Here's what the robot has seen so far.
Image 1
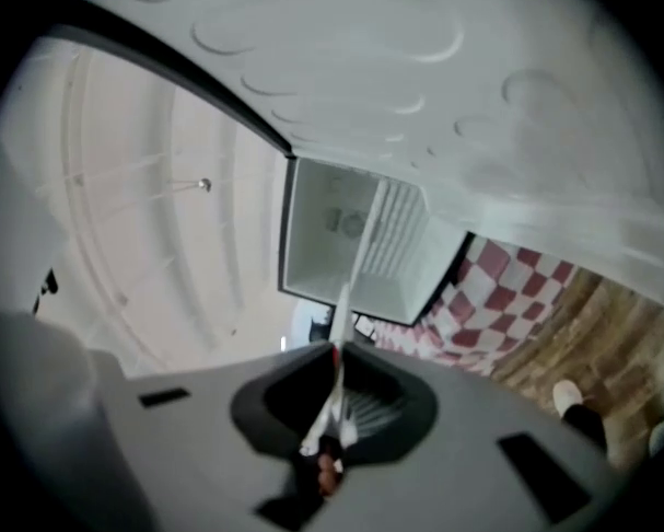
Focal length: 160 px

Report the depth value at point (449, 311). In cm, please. About 39.1 centimeters.
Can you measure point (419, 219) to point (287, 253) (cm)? About 44.9 centimeters.
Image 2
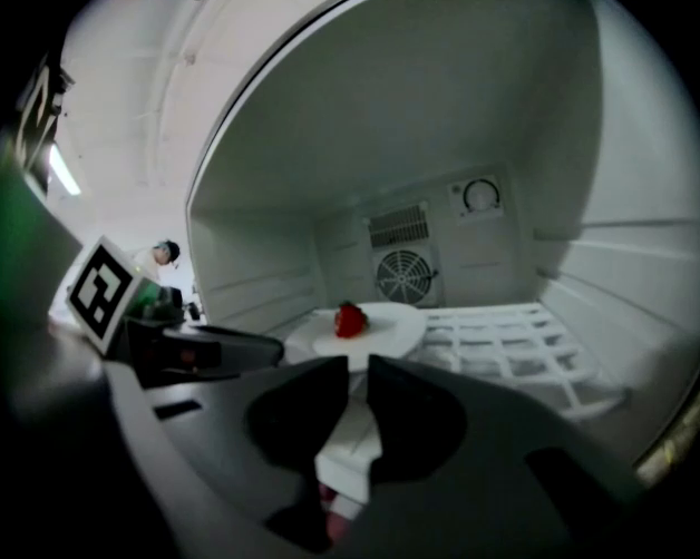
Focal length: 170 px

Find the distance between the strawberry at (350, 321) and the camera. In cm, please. About 18.3 centimeters.
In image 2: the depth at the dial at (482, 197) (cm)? About 16.8 centimeters.
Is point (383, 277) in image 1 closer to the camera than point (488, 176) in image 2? No.
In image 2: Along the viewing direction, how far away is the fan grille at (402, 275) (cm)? About 24.0 centimeters.
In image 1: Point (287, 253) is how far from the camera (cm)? About 46.7 centimeters.
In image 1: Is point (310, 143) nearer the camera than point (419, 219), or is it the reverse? Point (310, 143).
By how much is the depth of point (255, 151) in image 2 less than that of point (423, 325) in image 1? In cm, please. 39.2 centimeters.
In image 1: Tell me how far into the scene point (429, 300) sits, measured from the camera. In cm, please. About 46.1 centimeters.
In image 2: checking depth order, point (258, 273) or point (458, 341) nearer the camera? Point (458, 341).
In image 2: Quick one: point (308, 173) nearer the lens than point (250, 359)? No.
